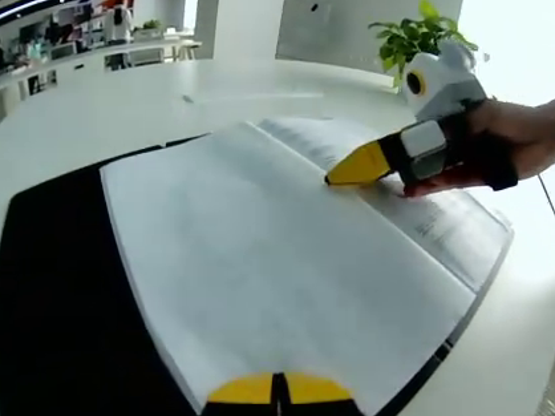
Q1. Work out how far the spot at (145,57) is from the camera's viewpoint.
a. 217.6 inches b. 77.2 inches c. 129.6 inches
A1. c. 129.6 inches

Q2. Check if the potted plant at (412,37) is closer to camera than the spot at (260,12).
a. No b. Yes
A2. b. Yes

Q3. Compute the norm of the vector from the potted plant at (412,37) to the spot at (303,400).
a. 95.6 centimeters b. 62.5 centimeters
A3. a. 95.6 centimeters

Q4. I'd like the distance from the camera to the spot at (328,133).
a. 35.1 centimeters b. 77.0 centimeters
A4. a. 35.1 centimeters

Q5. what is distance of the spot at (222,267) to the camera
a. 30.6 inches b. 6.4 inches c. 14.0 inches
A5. b. 6.4 inches

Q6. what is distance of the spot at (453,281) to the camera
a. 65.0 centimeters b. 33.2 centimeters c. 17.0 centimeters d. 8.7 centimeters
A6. c. 17.0 centimeters

